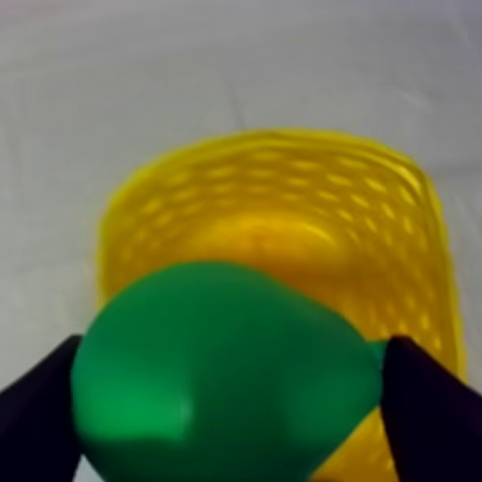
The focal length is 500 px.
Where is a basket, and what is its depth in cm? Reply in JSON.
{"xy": [403, 245], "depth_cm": 29.3}
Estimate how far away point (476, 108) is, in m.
0.392
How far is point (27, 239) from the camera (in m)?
0.333
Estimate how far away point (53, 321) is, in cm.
31.9
